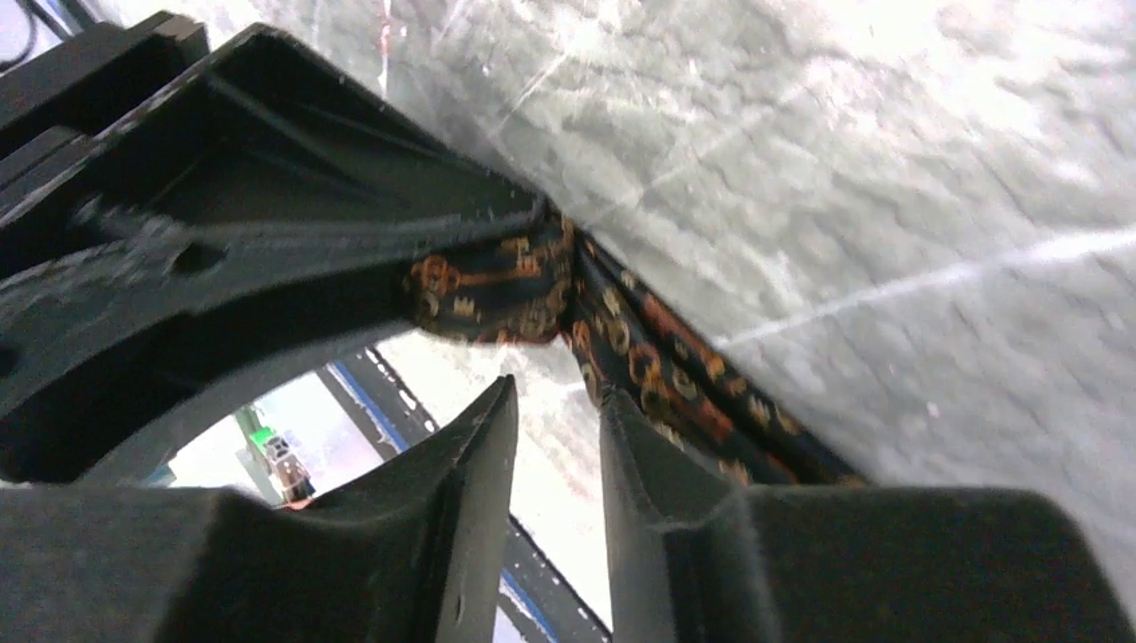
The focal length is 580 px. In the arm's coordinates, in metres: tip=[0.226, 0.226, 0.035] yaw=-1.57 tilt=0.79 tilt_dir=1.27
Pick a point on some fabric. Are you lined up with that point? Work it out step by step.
Fabric: at (531, 288)
Where the gripper would land if it went straight down: (604, 357)
Offset right in the image ≈ -0.017 m
Offset up in the image ≈ 0.019 m
Image right, in the arm's axes = (cos(yaw), sin(yaw)) = (cos(-1.57), sin(-1.57)) = (0.001, -1.000)
Image up, in the arm's axes = (-sin(yaw), cos(yaw)) = (1.000, 0.001)
Move = offset right × image right + offset up × image up = -0.017 × (0.001, -1.000) + 0.019 × (1.000, 0.001) = (0.019, 0.017) m
Target = tip + move = (0.226, 0.226) + (0.019, 0.017) = (0.245, 0.243) m
Distance to move = √(0.019² + 0.017²) = 0.025 m
Lined up (within 0.02 m)? 0.025 ≥ 0.02, so no
